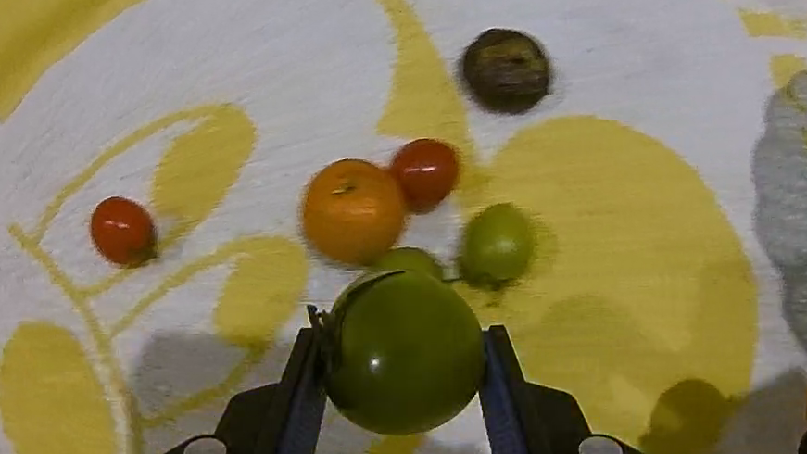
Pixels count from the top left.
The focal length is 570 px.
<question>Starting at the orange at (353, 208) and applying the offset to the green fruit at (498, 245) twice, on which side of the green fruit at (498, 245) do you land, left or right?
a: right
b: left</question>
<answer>a</answer>
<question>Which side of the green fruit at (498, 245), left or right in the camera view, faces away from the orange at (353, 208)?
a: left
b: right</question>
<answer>b</answer>
